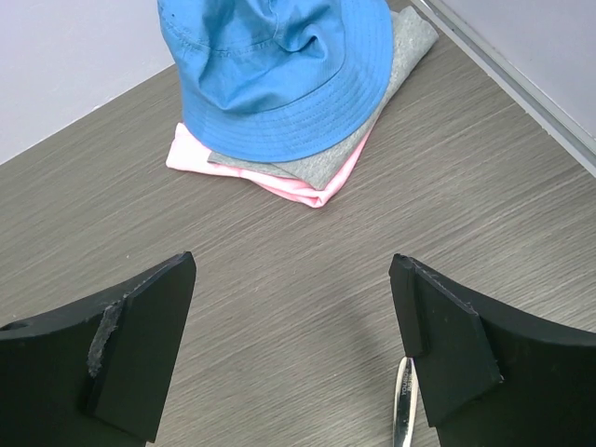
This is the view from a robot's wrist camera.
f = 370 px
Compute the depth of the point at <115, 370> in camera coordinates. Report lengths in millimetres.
Looking through the camera, the point at <115, 370> is about 89 mm away.
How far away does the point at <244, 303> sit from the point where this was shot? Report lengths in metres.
Looking through the camera, the point at <244, 303> is about 0.334 m away.
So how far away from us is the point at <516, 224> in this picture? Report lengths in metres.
The distance between the lens and the point at <516, 224> is 0.293 m.
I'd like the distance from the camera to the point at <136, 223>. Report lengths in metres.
The distance between the lens and the point at <136, 223> is 0.414 m.
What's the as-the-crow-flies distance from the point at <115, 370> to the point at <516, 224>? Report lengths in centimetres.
The real-world distance between the point at <115, 370> and the point at <516, 224> is approximately 30.3 cm.
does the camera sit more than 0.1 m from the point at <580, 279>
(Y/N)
Y
